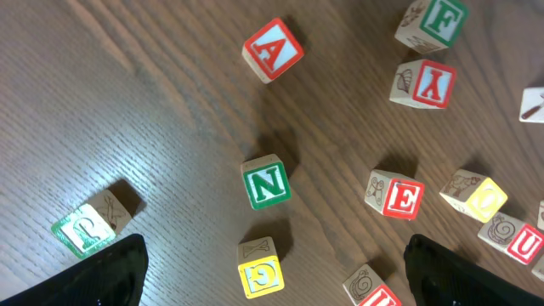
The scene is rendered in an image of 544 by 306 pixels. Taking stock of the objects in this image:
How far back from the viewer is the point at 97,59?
0.192 m

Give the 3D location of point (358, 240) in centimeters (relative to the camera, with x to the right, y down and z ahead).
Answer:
(7.5, 7.8, 24.8)

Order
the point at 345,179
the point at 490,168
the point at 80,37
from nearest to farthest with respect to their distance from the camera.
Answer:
the point at 80,37, the point at 345,179, the point at 490,168

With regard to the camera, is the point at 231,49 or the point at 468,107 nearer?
the point at 231,49

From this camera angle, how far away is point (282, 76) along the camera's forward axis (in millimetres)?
213

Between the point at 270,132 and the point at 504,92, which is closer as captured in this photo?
the point at 270,132

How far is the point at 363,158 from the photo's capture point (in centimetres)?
23.5

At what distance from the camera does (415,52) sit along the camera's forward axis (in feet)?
0.740

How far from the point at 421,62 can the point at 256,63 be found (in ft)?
0.392

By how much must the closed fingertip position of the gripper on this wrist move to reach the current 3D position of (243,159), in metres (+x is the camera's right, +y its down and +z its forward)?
(-0.023, -0.029, 0.124)

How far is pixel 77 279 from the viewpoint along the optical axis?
0.209 ft

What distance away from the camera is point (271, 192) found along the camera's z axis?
0.642 feet

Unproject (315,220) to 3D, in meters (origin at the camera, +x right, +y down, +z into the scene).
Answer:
(0.036, 0.058, 0.238)

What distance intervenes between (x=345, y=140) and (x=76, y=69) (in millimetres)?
207

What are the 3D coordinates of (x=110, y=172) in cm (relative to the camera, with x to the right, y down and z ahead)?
(-12.3, 1.4, 20.6)

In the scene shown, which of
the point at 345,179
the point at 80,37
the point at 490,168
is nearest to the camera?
the point at 80,37

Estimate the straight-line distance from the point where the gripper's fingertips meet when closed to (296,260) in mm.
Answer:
160

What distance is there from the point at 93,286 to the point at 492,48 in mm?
312

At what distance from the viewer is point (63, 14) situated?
18.4 cm

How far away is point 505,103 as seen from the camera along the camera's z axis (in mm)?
246

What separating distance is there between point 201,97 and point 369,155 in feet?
0.476

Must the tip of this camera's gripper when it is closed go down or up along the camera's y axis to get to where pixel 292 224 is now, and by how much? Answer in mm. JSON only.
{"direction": "down", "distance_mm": 27}

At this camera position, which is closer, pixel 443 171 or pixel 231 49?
pixel 231 49

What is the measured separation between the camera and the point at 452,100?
0.780ft

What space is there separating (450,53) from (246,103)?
17.6 centimetres

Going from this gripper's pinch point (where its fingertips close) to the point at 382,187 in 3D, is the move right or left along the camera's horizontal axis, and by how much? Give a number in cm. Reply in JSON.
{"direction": "right", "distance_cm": 8.6}

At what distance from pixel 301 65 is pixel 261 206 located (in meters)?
0.111
